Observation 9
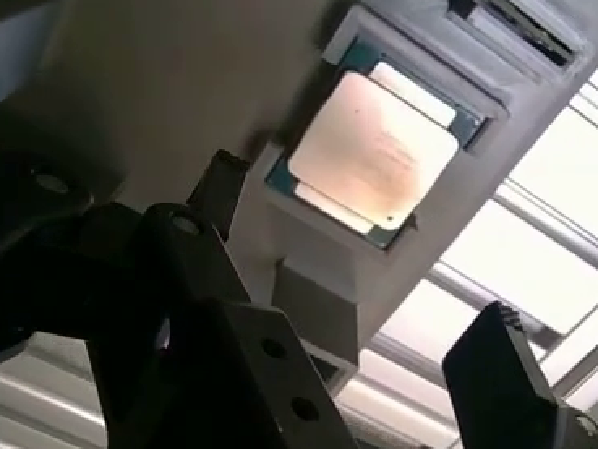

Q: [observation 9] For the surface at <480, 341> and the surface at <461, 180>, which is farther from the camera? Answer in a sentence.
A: Looking at the surface at <480, 341> and the surface at <461, 180>, the one further back is the surface at <461, 180>.
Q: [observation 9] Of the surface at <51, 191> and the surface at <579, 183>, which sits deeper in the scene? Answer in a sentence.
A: Of the surface at <51, 191> and the surface at <579, 183>, the camera is farther from the surface at <579, 183>.
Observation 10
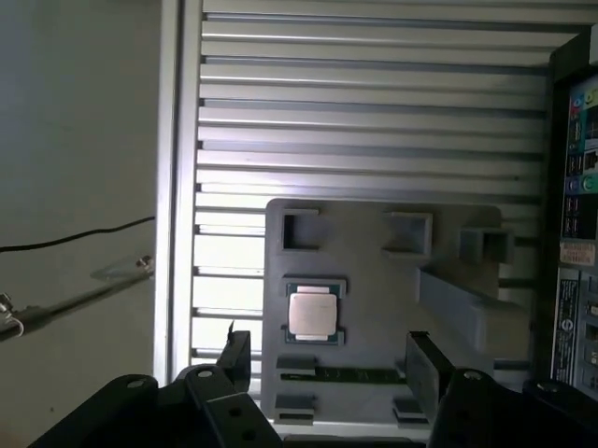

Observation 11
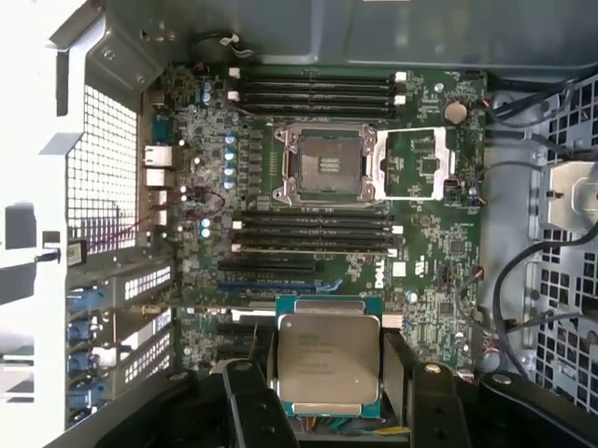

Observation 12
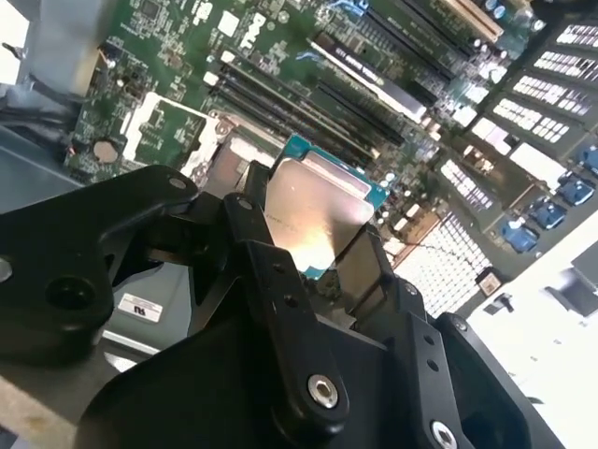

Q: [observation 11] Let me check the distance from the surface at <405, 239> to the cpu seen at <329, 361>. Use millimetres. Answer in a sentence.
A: The segment joining the surface at <405, 239> and the cpu seen at <329, 361> has a length of 214 mm.
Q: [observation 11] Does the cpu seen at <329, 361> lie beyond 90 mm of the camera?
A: yes
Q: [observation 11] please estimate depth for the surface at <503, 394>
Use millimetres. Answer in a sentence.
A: The camera sees the surface at <503, 394> at a depth of 101 mm.
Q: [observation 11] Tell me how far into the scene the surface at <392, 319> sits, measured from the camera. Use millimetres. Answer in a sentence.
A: Seen from the camera, the surface at <392, 319> lies at a depth of 339 mm.
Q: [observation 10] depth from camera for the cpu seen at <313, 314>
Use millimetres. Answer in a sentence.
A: The cpu seen at <313, 314> sits 328 mm from the camera.
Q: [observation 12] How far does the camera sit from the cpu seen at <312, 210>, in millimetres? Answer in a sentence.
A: The cpu seen at <312, 210> sits 142 mm from the camera.
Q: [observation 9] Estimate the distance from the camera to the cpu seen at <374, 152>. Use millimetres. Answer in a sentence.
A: The camera is separated from the cpu seen at <374, 152> by 195 mm.
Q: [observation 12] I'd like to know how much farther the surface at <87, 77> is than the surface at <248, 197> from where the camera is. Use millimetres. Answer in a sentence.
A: Relative to the surface at <248, 197>, the surface at <87, 77> is further back by 193 mm.
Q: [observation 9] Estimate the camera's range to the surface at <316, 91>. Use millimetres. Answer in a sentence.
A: Relative to the camera, the surface at <316, 91> sits at a depth of 202 mm.
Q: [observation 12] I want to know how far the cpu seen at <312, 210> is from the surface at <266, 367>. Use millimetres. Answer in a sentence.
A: The distance separating the cpu seen at <312, 210> and the surface at <266, 367> is roughly 83 mm.
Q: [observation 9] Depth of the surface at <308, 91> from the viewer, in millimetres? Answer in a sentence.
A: Seen from the camera, the surface at <308, 91> lies at a depth of 202 mm.
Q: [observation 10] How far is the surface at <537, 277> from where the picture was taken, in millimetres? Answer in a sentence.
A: The camera is separated from the surface at <537, 277> by 340 mm.
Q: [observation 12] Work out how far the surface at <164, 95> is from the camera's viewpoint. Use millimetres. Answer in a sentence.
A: The distance from the camera to the surface at <164, 95> comes out to 303 mm.
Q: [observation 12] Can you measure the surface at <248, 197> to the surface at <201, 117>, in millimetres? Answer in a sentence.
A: From the surface at <248, 197> to the surface at <201, 117> it is 221 mm.
